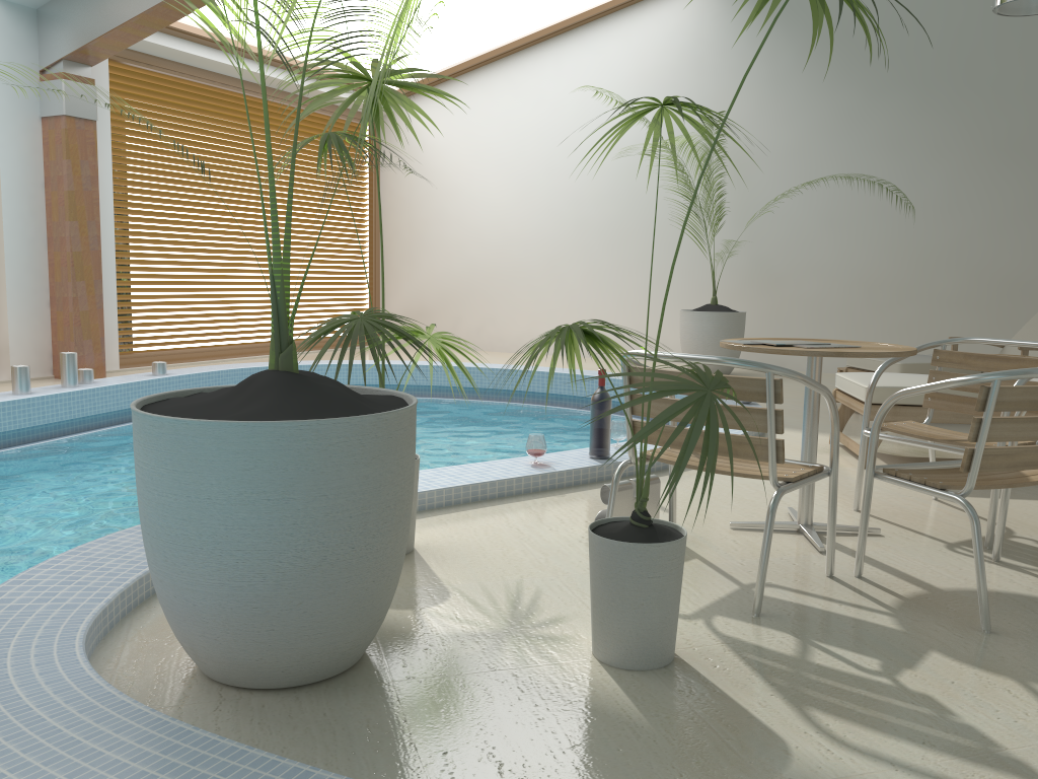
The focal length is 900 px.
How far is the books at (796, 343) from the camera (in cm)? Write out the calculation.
Opposite edges: (751, 343), (831, 344)
Physical span ≈ 29.8 cm
Apparent span = √((831 − 751)² + (344 − 343)²) = 80 px
Depth = focal length × physical span ÷ apparent span = 900 × 29.8 ÷ 80 = 335.2 cm
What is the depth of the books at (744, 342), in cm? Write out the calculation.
Opposite edges: (720, 342), (771, 342)
Physical span ≈ 19.2 cm
Apparent span = 771 − 720 = 51 px
Depth = focal length × physical span ÷ apparent span = 900 × 19.2 ÷ 51 = 338.8 cm
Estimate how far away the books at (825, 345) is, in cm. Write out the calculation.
Opposite edges: (790, 344), (858, 344)
Physical span ≈ 25.0 cm
Apparent span = 858 − 790 = 68 px
Depth = focal length × physical span ÷ apparent span = 900 × 25.0 ÷ 68 = 330.9 cm
